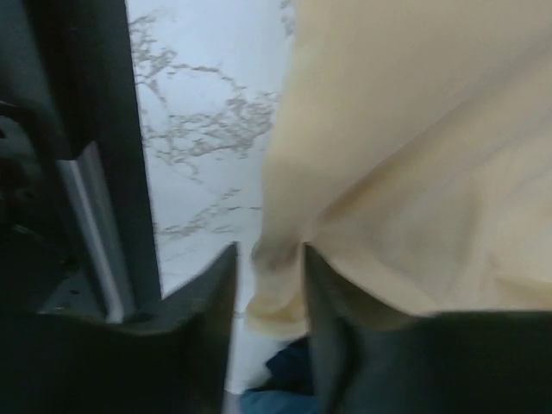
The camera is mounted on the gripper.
Lateral offset direction of the fabric located at (407, 166) relative to the TCP: left or right? Tell me briefly. Should be right.
How far forward of the tool tip is the fabric located at (407, 166), along the tool axis in centimeters? Tell me briefly. 1.9 centimeters along the approach axis.
